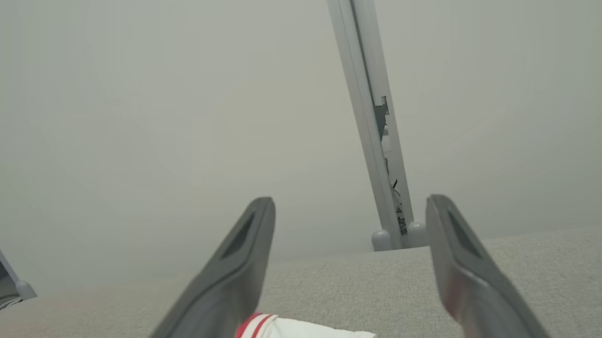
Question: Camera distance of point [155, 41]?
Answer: Its depth is about 71.6 cm.

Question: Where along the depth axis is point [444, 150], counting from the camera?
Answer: It's about 64.9 cm away.

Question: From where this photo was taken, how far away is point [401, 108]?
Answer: I'd estimate 64.6 cm.

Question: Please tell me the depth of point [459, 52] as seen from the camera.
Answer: Its depth is about 58.9 cm.

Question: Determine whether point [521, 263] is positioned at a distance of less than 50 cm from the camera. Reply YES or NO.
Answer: YES

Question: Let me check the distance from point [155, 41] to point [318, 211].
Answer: Somewhere around 43.5 cm.

